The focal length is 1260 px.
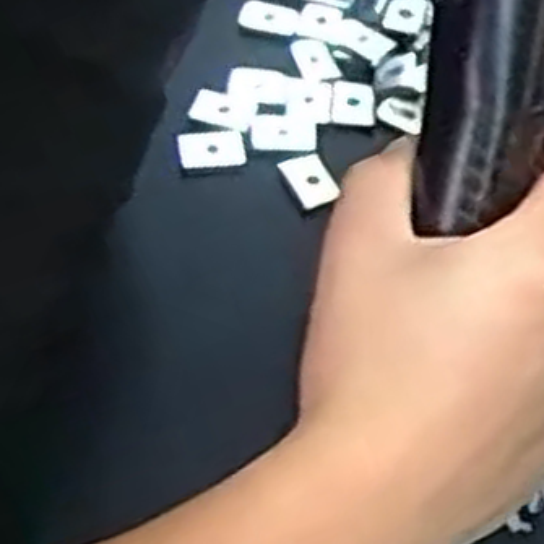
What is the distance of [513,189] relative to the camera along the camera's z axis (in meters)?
0.360

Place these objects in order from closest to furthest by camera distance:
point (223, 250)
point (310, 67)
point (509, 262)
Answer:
1. point (509, 262)
2. point (223, 250)
3. point (310, 67)

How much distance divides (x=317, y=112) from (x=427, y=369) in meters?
0.253

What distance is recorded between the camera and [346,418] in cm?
34.3

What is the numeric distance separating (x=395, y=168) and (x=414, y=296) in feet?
0.144

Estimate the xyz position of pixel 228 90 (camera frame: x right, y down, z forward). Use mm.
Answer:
(-20, -84, 580)

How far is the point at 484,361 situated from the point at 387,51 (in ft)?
0.950

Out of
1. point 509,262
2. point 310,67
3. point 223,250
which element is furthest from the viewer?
point 310,67

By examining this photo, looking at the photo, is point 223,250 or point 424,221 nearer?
point 424,221

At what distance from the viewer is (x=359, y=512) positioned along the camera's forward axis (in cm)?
33.6

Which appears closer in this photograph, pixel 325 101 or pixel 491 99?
pixel 491 99

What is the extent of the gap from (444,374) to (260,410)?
0.563 feet

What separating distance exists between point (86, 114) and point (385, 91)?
28.8 cm

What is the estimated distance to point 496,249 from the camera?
13.88 inches

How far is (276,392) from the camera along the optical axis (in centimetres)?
50.9

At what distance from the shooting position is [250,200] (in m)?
0.546

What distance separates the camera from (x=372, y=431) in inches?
13.41

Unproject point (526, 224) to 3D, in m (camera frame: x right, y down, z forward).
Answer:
(0.072, -0.013, 0.353)

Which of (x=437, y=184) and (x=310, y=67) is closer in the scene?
(x=437, y=184)

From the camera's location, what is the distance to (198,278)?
53.1 cm

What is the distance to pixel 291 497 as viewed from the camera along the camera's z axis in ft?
1.114

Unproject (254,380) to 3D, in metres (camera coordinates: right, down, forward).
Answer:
(-0.007, 0.043, 0.511)

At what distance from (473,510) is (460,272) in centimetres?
6.5
